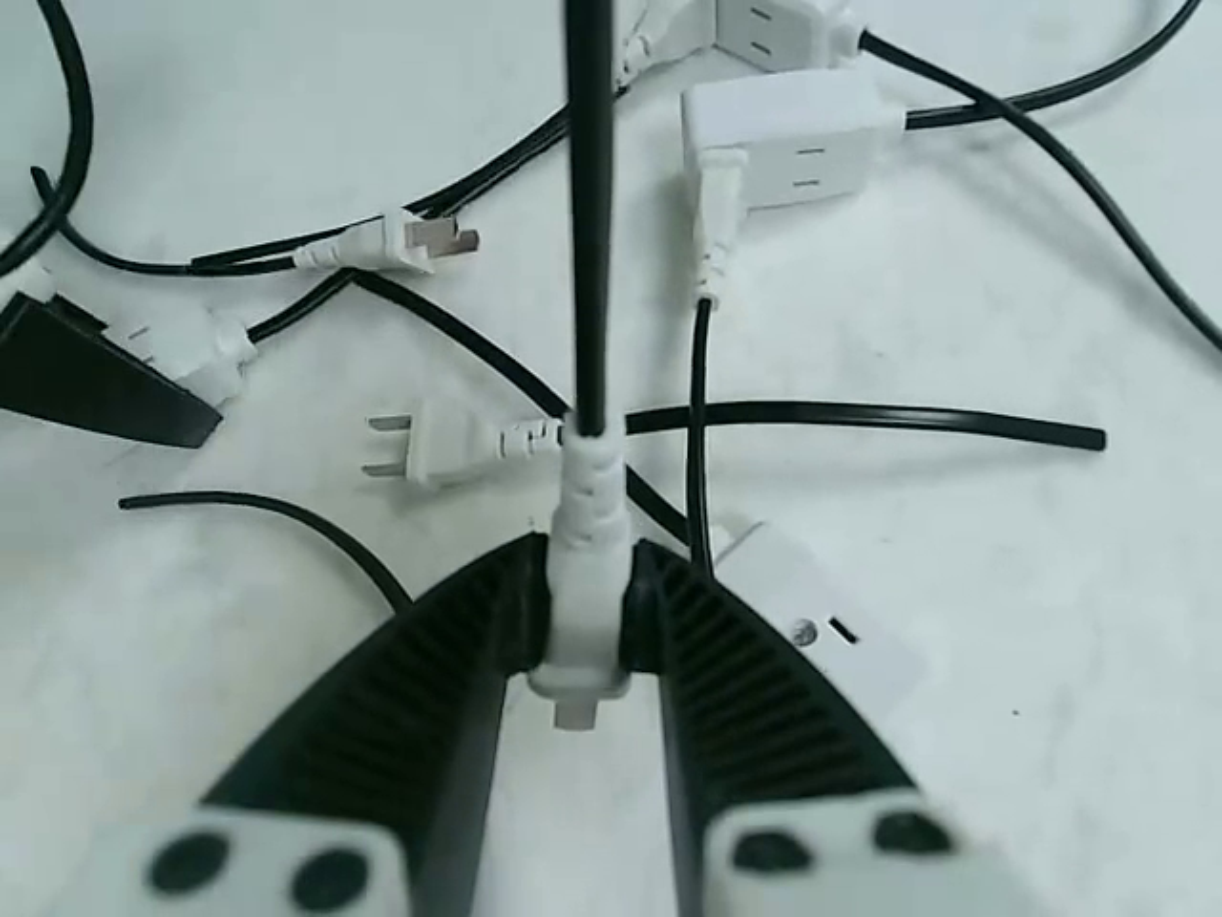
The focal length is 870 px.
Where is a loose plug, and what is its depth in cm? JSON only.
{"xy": [449, 446], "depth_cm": 21.7}
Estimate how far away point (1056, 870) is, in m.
0.17
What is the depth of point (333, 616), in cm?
21.9
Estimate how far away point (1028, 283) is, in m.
0.22
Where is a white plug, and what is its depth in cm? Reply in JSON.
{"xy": [587, 501], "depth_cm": 11.3}
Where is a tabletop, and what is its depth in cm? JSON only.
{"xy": [1070, 669], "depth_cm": 18.2}
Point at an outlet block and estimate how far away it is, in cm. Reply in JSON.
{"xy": [825, 616], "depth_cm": 17.5}
